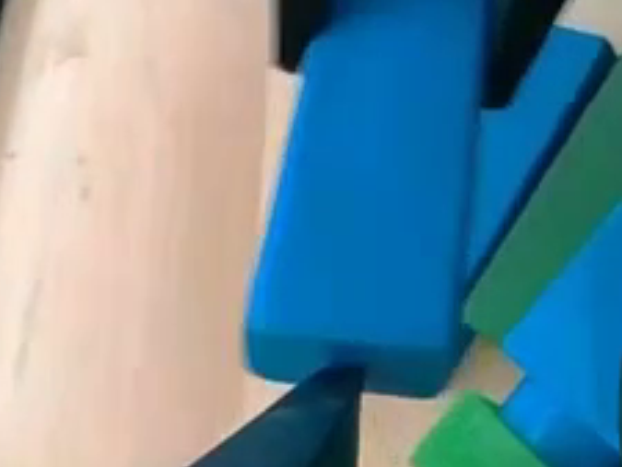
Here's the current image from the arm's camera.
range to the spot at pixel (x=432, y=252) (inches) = 4.0
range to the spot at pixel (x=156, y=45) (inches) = 13.4
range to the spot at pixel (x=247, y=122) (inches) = 11.4
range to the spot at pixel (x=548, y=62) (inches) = 8.4
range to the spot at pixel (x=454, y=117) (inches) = 4.4
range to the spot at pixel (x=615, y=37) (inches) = 8.6
